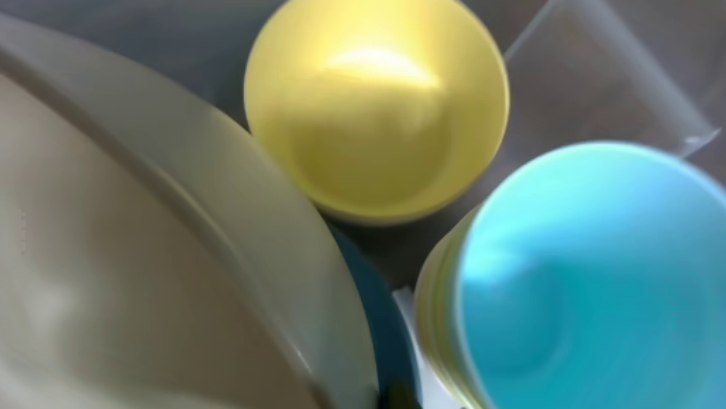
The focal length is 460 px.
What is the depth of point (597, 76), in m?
0.293
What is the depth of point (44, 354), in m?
0.139
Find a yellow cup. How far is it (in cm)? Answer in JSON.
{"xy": [378, 98], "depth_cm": 23.9}
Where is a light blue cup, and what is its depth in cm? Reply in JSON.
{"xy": [622, 303], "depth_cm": 14.6}
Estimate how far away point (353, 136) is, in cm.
23.9
